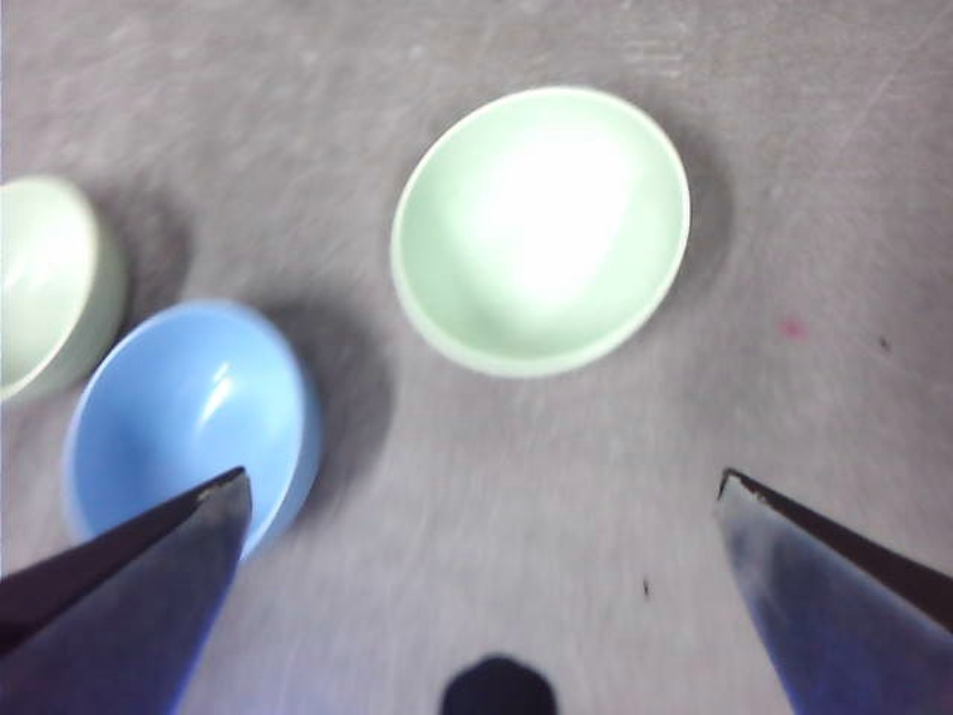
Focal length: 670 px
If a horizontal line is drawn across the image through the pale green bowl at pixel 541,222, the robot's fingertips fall below it.
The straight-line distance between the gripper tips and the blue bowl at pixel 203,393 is 0.30 m.
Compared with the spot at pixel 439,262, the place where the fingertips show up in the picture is lower.
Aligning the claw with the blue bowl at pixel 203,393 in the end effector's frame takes 0.16 m to the left and 0.09 m down.
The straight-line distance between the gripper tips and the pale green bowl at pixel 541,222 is 0.25 m.
